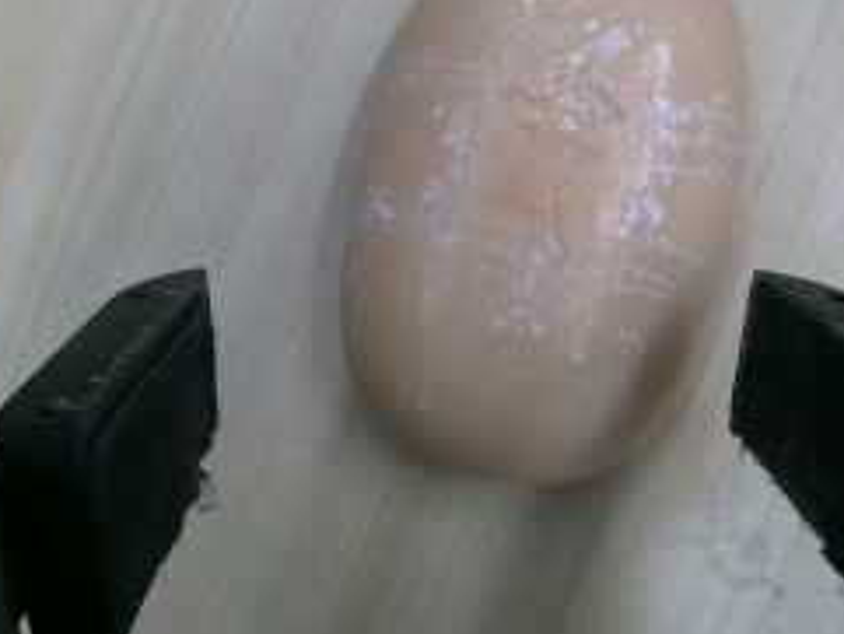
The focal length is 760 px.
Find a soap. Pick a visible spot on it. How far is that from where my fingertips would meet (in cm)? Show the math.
Where the fingertips would meet: pixel (474, 320), depth: about 11.4 cm
Soap: pixel (541, 215), depth: about 11.0 cm
Ahead = object depth - fingertip depth = 11.0 - 11.4 = -0.4 cm
Right of the fingertips: about 0.9 cm
Down from the fingertips: about -1.5 cm
Total distance = sqrt(ahead^2 + right^2 + down^2) = sqrt((-0.4)^2 + 0.9^2 + (-1.5)^2) = 1.8 cm
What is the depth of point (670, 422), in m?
0.131
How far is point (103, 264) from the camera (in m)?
0.144
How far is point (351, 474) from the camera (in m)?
0.135
